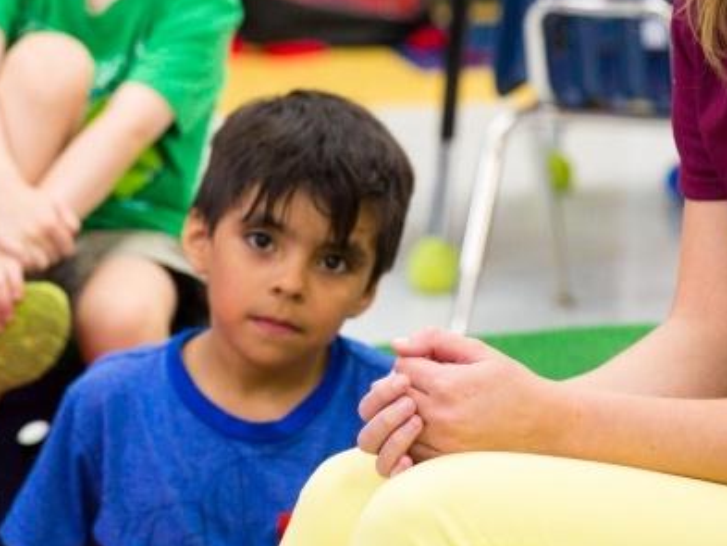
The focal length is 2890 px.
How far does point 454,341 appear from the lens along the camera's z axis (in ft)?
6.07

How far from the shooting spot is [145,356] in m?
2.29

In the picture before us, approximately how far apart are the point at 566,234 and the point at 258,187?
239cm

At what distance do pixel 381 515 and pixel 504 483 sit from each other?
8 cm

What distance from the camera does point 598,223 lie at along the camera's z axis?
457 centimetres

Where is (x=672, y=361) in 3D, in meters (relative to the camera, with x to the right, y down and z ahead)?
(0.22, 0.06, 2.02)

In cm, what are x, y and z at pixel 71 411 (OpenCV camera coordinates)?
(-23, 11, 226)

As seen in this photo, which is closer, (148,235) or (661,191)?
(148,235)

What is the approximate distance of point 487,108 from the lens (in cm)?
527

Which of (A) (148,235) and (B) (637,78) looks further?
(B) (637,78)

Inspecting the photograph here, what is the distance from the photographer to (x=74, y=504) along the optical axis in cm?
223

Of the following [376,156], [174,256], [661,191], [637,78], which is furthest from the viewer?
[661,191]

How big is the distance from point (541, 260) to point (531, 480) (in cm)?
263

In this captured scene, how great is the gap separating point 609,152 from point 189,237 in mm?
2849

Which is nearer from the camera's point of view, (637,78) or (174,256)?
(174,256)

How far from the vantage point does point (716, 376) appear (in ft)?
6.63

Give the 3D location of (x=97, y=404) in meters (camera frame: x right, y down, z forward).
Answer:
(-0.21, 0.10, 2.25)

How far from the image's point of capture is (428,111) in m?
5.19

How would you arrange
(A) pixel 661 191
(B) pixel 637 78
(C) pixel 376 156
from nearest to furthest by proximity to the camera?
(C) pixel 376 156 < (B) pixel 637 78 < (A) pixel 661 191

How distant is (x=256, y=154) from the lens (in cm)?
216

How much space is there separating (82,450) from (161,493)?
0.07 m

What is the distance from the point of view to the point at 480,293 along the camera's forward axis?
4143 mm

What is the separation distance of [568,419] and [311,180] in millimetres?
431
